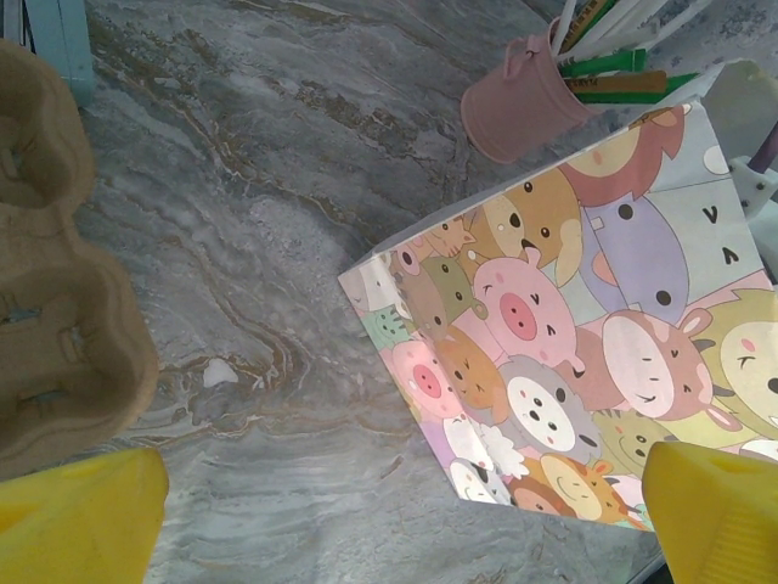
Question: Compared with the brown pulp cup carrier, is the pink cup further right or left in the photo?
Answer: right

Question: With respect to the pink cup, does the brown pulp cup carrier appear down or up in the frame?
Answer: down

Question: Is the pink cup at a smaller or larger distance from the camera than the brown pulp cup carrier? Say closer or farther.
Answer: farther

